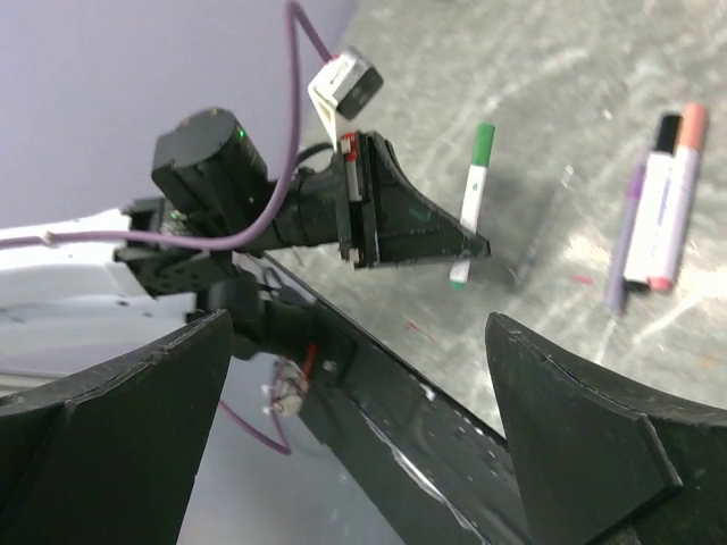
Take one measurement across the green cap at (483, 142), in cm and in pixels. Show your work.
True size ≈ 3.0 cm
Edge pixels: (479, 166), (487, 123)
Size in the image = √((487 - 479)² + (166 - 123)²) = 44 px
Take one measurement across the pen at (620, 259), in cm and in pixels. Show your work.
True size ≈ 10.0 cm
Edge pixels: (612, 312), (636, 168)
Size in the image = √((636 - 612)² + (312 - 168)²) = 146 px
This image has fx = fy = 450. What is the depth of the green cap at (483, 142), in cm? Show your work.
Depth = focal length × true size / size in the image = 450 × 3.0 / 44 = 30.7 cm
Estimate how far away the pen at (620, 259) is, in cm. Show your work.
Depth = focal length × true size / size in the image = 450 × 10.0 / 146 = 30.8 cm
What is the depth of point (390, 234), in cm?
32.7
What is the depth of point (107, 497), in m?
0.082
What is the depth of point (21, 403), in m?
0.074
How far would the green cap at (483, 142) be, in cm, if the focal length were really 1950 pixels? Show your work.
Depth = focal length × true size / size in the image = 1950 × 3.0 / 44 = 133.0 cm
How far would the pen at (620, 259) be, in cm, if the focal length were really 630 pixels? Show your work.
Depth = focal length × true size / size in the image = 630 × 10.0 / 146 = 43.2 cm
